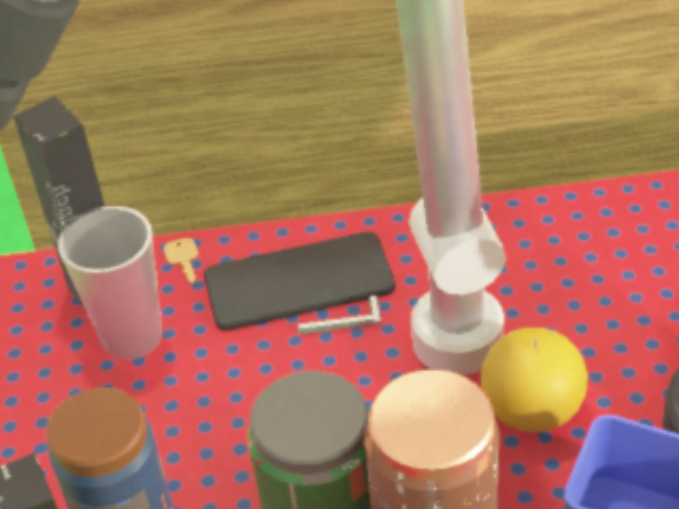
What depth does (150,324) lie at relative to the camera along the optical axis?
3.484ft

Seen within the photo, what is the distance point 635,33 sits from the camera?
133.4cm

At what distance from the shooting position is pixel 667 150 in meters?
1.446

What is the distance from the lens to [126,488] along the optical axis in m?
0.840

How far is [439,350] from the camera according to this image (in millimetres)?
1024

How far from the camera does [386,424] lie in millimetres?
844

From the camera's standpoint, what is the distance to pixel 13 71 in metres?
0.729

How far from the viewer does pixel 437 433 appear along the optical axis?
83.6 cm
